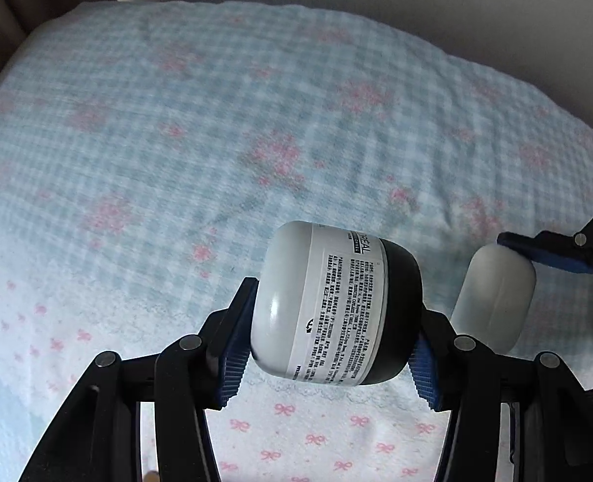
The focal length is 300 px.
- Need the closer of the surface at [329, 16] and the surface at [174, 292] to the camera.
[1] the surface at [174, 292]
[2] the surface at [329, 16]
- [1] the surface at [174, 292]
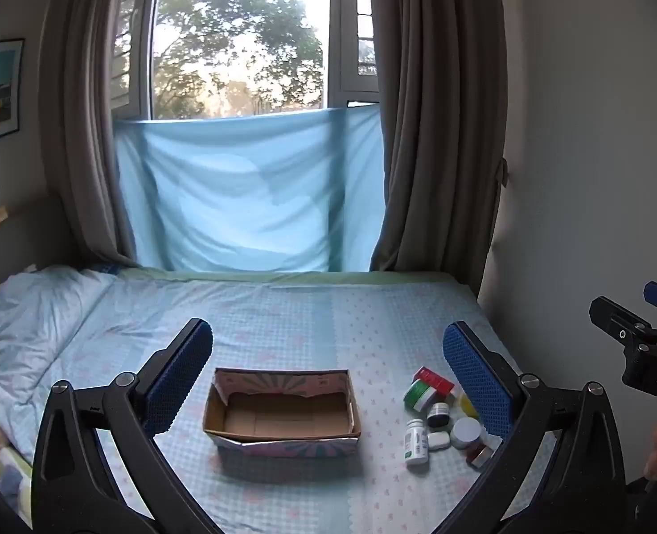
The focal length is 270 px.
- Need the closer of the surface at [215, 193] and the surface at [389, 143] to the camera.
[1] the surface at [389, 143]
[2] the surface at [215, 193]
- [1] the surface at [389, 143]
